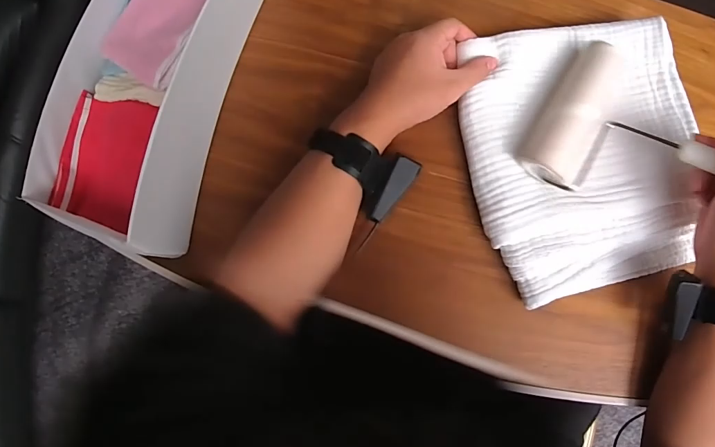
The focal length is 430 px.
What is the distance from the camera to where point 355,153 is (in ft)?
1.26

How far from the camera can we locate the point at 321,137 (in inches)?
15.72

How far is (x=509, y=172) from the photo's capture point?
0.39 m

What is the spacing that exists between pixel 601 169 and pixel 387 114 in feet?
0.71

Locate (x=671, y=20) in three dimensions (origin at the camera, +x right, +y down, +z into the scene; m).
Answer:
(0.412, -0.278, 0.411)

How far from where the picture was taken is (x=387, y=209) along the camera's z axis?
41.3 centimetres

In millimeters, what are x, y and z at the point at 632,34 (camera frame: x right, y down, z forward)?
(302, -216, 373)

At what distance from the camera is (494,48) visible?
39.9cm

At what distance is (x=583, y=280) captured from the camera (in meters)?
0.39

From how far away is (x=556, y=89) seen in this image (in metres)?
0.38

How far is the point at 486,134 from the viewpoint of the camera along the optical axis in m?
0.40

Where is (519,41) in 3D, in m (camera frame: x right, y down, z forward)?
(0.164, -0.193, 0.395)

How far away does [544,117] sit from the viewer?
38.3cm
